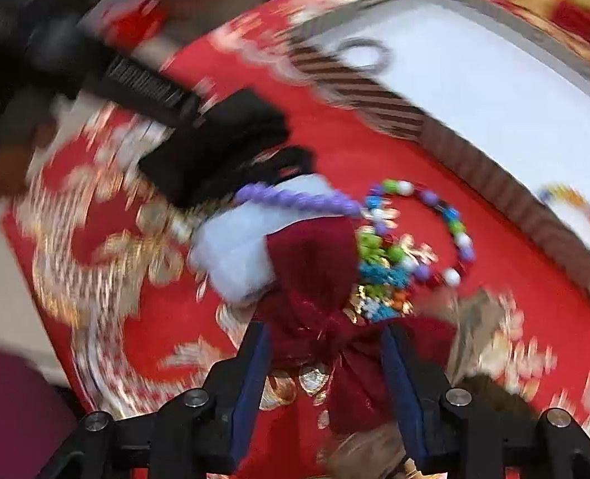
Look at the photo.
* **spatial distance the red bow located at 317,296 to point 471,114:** 20 centimeters.
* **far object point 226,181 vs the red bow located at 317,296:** Point 226,181.
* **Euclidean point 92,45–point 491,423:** 17 centimeters.
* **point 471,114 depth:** 24 centimeters.
